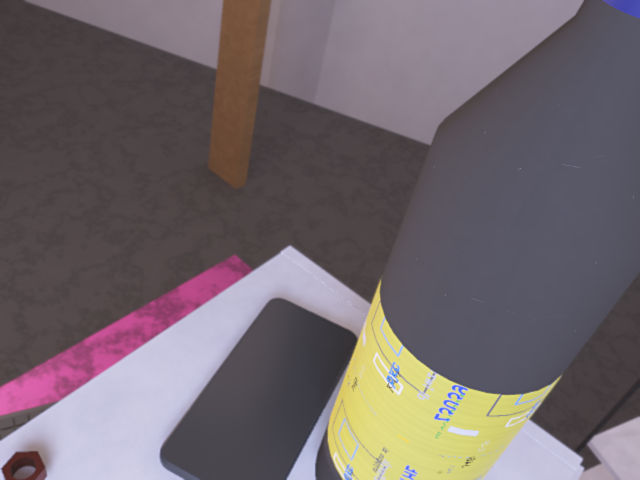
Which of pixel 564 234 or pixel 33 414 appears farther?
pixel 33 414

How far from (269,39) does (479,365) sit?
2953 millimetres

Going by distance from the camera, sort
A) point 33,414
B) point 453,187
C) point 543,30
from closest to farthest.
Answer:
point 453,187, point 33,414, point 543,30

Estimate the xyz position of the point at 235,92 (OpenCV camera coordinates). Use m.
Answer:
(-0.304, -0.531, 2.277)

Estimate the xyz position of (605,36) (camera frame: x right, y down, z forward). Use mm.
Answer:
(83, -59, 184)

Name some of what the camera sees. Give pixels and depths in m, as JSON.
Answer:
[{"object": "phone", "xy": [262, 398], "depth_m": 0.397}]

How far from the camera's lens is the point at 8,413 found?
0.896 meters

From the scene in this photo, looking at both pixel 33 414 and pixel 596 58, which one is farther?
pixel 33 414

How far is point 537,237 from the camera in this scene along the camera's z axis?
19.7 cm

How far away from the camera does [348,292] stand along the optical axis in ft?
1.608

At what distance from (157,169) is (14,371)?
40.23 inches

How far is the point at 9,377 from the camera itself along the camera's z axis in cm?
174.3

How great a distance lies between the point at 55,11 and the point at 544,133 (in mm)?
3635

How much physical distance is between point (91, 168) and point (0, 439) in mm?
1738

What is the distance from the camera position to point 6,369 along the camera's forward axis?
175.9cm

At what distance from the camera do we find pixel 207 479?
0.353 meters

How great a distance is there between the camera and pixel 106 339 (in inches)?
40.65

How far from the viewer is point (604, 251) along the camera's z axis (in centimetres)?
19.8
